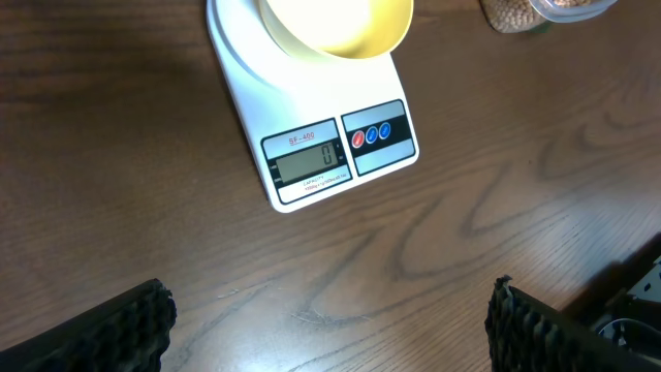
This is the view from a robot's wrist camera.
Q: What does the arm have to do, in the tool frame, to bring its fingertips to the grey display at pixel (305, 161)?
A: Left by 2.3 cm / down by 3.1 cm / forward by 18.5 cm.
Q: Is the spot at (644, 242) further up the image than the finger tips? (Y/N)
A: Y.
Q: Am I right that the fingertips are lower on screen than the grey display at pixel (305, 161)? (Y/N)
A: Y.
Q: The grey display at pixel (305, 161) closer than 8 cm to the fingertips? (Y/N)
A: N.
